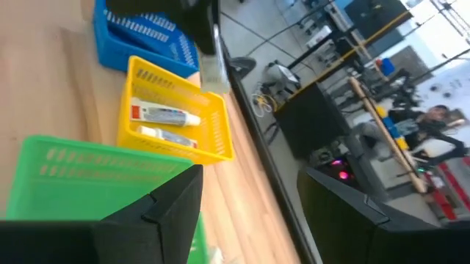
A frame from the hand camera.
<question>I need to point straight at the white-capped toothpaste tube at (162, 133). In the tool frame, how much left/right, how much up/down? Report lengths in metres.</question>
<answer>0.105 m left; 0.055 m down</answer>
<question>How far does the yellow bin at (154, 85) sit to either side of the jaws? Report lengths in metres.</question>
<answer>0.117 m left</answer>
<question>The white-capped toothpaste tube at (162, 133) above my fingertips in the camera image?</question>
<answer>yes</answer>
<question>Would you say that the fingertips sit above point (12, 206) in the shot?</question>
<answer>yes</answer>
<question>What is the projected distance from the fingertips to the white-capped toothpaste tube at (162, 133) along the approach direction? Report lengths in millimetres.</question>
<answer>198 mm</answer>
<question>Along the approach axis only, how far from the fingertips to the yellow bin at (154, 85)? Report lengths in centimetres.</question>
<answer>22.4 cm</answer>
